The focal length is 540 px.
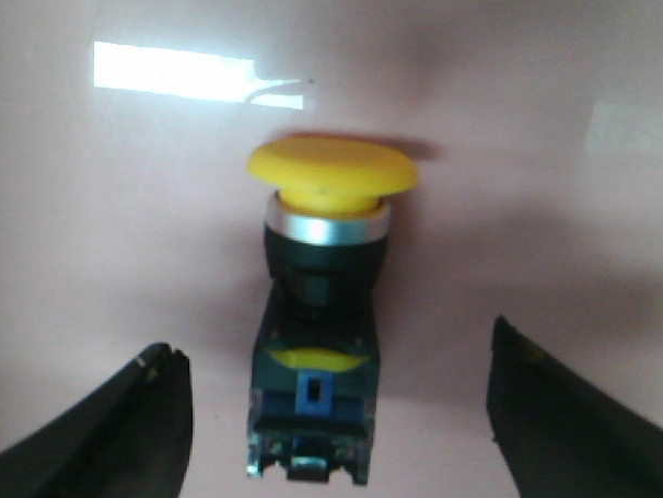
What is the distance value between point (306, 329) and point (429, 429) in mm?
74

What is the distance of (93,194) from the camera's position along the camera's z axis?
5.73 inches

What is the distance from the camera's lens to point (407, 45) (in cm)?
13.3

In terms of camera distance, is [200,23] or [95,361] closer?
[200,23]

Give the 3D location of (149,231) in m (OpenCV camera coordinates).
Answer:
(-0.050, -0.005, 0.149)

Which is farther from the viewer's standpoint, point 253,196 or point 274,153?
point 253,196

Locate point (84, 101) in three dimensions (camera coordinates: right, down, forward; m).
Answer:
(-0.063, -0.038, 0.137)

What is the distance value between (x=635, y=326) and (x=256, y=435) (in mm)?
111

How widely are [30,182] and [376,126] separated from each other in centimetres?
9.4

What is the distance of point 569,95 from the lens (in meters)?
0.137

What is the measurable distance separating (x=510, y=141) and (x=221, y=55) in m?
0.077

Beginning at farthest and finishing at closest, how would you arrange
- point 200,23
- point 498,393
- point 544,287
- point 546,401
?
point 544,287 → point 200,23 → point 498,393 → point 546,401

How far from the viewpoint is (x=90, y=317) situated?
15.7 cm

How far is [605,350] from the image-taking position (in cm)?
16.1

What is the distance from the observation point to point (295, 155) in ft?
0.385

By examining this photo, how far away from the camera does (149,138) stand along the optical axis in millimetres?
141

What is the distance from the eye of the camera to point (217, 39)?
13.2cm

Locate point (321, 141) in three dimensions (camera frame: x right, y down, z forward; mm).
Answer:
(-3, -27, 132)

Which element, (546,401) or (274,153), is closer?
(546,401)

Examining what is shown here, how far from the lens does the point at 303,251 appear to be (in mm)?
114

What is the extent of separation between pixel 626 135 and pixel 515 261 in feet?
0.139

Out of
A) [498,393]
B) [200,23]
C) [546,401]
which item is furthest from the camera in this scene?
[200,23]

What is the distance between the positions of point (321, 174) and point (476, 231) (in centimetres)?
5.8
